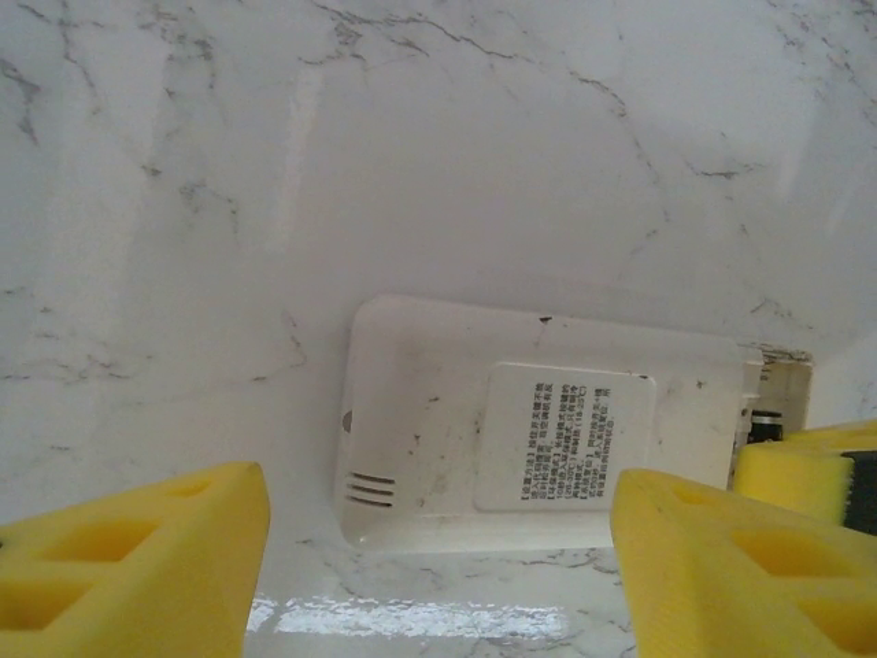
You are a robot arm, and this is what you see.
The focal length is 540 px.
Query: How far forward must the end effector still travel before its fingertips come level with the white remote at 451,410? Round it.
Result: 0.02 meters
